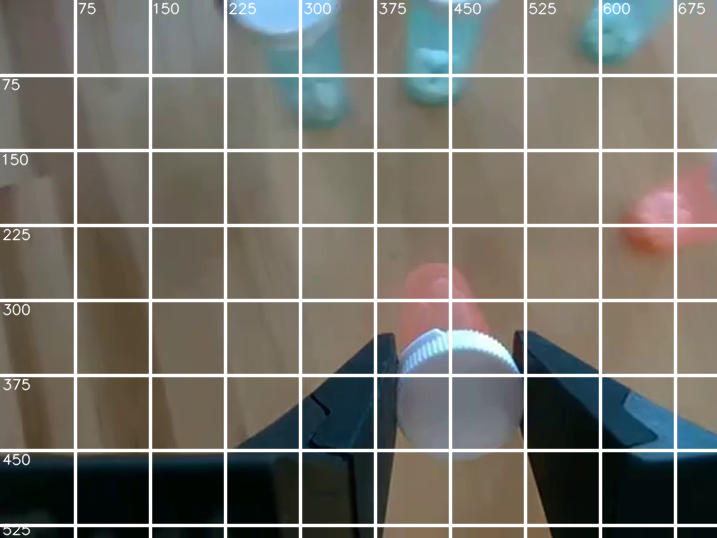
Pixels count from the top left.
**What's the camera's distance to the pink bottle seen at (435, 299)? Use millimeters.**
Seen from the camera, the pink bottle seen at (435, 299) lies at a depth of 163 millimeters.

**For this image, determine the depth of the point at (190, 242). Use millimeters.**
The depth of the point at (190, 242) is 335 millimeters.

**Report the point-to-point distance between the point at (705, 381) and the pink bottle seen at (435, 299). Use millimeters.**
The distance separating the point at (705, 381) and the pink bottle seen at (435, 299) is roughly 104 millimeters.

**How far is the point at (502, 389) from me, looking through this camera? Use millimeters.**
In this image, the depth of the point at (502, 389) is roughly 89 millimeters.

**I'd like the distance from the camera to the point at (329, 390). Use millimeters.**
Measured from the camera, the point at (329, 390) is 76 millimeters away.

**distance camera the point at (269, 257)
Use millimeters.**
The scene depth at the point at (269, 257) is 331 millimeters.

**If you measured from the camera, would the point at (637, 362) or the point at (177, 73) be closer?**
Weighing the point at (637, 362) against the point at (177, 73) for camera distance, the nearer is the point at (637, 362).

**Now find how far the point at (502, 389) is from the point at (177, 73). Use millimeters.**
The distance from the point at (177, 73) to the point at (502, 389) is 345 millimeters.

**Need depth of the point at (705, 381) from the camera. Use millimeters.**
The scene depth at the point at (705, 381) is 161 millimeters.

